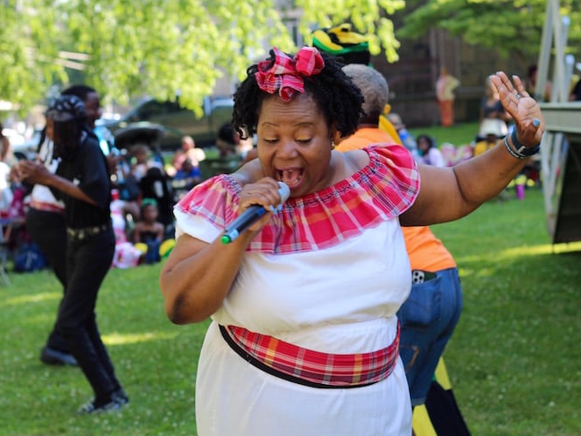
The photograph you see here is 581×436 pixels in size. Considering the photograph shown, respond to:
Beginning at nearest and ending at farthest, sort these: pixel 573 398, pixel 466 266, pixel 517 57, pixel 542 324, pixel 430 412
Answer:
pixel 430 412 → pixel 573 398 → pixel 542 324 → pixel 466 266 → pixel 517 57

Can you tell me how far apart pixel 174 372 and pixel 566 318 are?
3.31 metres

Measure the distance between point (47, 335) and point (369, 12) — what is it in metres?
10.6

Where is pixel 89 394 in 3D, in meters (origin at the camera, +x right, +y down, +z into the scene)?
(-1.40, 1.23, 7.52)

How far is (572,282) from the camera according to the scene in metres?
10.3

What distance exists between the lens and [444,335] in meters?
4.43

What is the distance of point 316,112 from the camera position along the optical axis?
113 inches

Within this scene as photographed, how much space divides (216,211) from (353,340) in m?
0.50

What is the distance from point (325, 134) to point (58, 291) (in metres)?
9.73

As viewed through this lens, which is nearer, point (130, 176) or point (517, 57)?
point (130, 176)

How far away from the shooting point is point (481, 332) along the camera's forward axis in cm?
851

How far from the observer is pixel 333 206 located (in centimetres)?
289

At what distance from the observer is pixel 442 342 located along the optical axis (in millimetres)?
4433

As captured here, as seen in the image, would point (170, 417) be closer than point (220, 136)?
Yes

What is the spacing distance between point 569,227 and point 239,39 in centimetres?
965

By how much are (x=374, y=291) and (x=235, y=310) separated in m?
0.37

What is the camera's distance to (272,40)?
19.6 meters

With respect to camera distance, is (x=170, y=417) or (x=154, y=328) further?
(x=154, y=328)

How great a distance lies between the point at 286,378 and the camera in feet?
9.26

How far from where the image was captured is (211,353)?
297 cm

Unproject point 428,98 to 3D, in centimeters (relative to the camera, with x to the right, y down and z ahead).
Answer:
(510, -440, 3913)

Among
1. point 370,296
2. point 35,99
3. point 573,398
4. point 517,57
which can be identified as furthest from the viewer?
point 517,57

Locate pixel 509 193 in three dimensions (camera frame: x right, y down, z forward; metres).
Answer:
(3.77, -0.42, 18.31)
